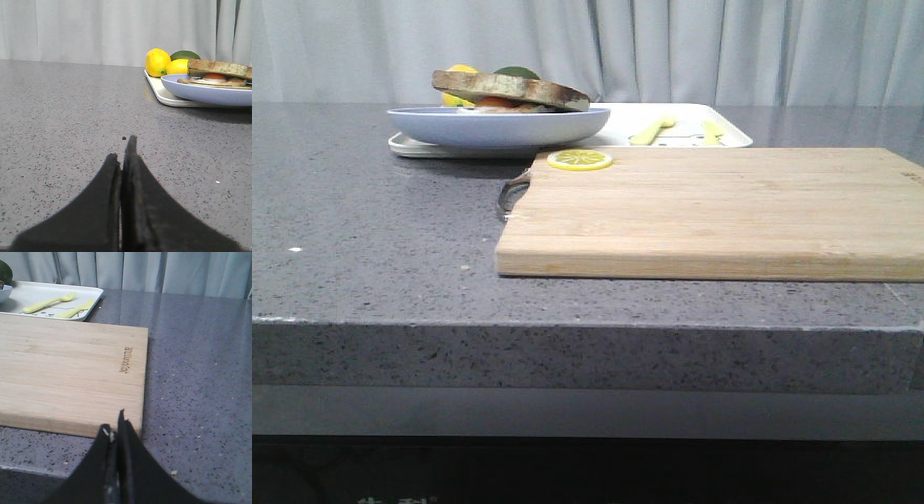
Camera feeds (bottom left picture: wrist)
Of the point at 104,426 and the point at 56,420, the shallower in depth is the point at 104,426.
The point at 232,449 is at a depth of 22cm.
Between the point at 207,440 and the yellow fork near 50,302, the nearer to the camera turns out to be the point at 207,440.
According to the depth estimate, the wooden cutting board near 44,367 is 28cm from the camera.
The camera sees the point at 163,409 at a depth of 26cm.
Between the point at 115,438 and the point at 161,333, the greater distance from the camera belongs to the point at 161,333.
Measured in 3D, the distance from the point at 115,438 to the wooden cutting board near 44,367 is 20cm.
